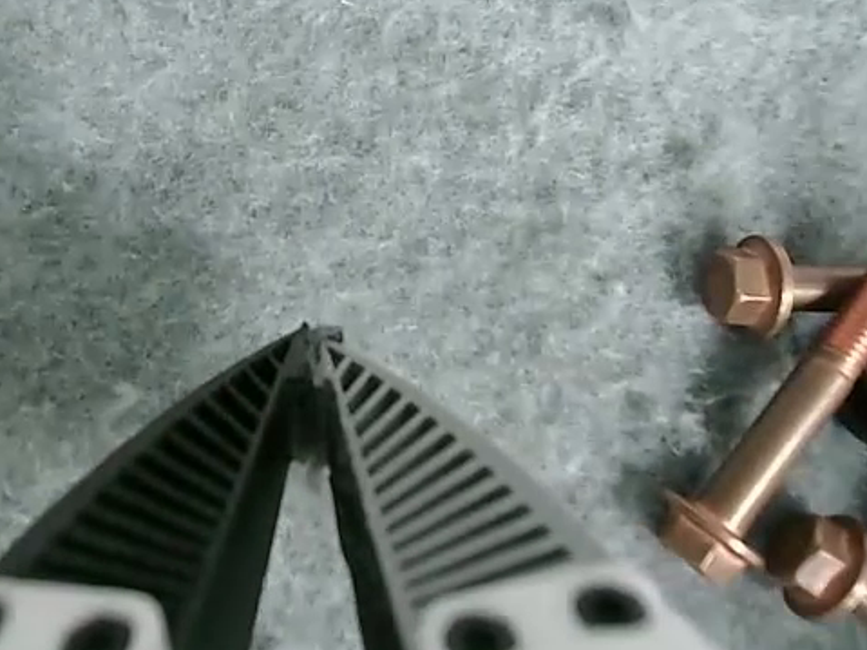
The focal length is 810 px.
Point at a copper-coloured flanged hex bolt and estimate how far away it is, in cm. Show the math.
Location: (752, 292)
Opposite edges: (763, 336), (788, 258)
Size in pixels = √((788 − 763)² + (336 − 258)²) = 82 px
Physical size ≈ 1.6 cm
Depth = focal length × physical size / size in pixels = 810 × 1.6 / 82 = 15.8 cm
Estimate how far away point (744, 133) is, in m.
0.177
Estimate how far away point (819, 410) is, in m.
0.149
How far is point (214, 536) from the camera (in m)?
0.090
